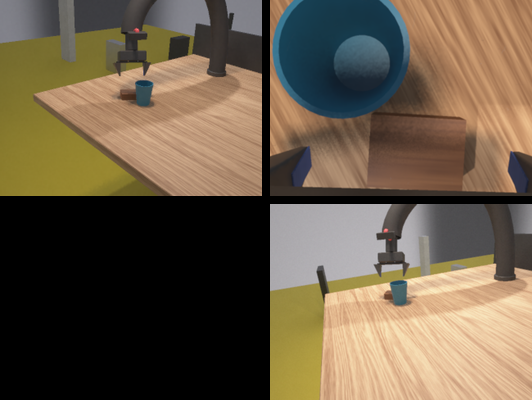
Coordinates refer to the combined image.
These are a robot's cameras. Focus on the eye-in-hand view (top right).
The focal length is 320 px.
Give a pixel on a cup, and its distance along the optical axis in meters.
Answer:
(341,49), 0.227 meters

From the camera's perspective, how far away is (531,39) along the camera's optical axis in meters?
0.230

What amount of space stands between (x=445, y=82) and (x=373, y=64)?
0.054 m

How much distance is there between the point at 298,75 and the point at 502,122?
0.480 ft

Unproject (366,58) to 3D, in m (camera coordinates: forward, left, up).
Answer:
(0.227, 0.025, 0.029)

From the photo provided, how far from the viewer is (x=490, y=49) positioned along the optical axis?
230 mm

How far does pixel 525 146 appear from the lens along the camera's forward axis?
23.2cm

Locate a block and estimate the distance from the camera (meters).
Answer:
[416,151], 0.207 meters

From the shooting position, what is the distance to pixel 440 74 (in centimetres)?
23.1

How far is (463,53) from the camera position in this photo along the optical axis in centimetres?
23.0

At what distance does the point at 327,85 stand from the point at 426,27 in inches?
3.32

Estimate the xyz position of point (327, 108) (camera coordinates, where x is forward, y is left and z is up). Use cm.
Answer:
(15.7, 3.6, -0.5)

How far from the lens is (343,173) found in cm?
23.3

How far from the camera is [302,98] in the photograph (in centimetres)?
15.3

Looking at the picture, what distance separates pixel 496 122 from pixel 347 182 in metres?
0.118

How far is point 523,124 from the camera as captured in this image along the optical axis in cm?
23.1
